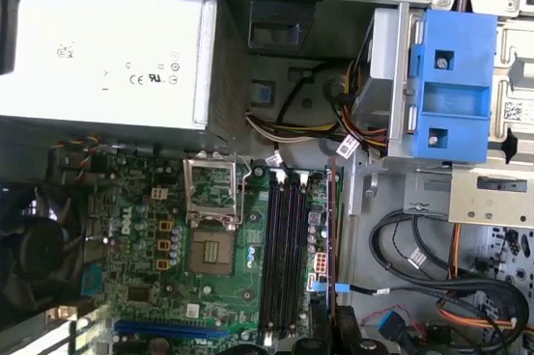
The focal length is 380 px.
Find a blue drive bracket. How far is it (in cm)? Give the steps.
Location: (451, 64)
Endpoints: (445, 159), (455, 11)
Apparent size = √((455 - 445)² + (159 - 11)²) = 148 px
Actual size ≈ 8.2 cm
Depth = focal length · actual size / apparent size = 380 · 8.2 / 148 = 21.1 cm
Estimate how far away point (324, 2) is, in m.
0.220
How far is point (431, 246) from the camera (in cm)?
37.2
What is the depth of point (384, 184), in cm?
37.6
